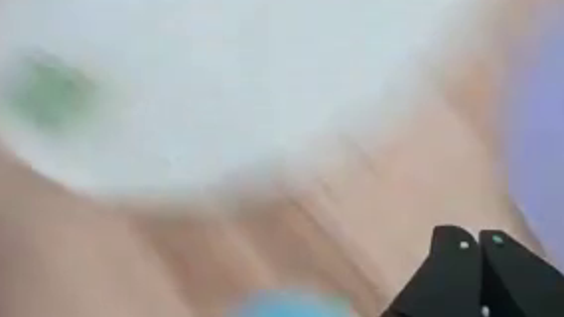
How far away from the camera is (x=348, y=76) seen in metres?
0.369

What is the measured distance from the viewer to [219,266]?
1.148 feet

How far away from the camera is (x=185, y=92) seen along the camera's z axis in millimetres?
402

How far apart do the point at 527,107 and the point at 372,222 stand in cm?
10.0

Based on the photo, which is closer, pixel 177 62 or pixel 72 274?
pixel 72 274

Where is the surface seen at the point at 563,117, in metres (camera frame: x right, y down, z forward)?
(0.143, -0.021, 0.310)

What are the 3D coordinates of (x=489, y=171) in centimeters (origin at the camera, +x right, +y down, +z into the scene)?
(10.7, 0.7, 32.0)

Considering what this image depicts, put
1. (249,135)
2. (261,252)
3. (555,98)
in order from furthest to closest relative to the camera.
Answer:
1. (249,135)
2. (261,252)
3. (555,98)

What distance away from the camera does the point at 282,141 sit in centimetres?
36.5

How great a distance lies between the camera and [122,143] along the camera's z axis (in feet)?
1.315

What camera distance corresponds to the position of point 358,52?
37.3 cm

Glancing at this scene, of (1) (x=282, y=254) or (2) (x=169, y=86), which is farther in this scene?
(2) (x=169, y=86)

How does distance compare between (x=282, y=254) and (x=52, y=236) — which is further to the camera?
(x=52, y=236)

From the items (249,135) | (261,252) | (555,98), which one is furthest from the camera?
(249,135)

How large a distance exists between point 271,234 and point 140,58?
15.2 centimetres

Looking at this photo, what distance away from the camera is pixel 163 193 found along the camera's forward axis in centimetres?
37.8

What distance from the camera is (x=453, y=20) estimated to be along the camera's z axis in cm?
36.1

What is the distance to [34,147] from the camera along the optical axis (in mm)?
420

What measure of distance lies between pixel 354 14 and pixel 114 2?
16.7cm

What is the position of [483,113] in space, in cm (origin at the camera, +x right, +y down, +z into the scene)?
(10.8, -2.4, 33.4)

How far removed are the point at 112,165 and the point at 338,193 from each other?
0.137m

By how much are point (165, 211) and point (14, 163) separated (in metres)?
0.109

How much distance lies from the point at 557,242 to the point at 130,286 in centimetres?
22.2
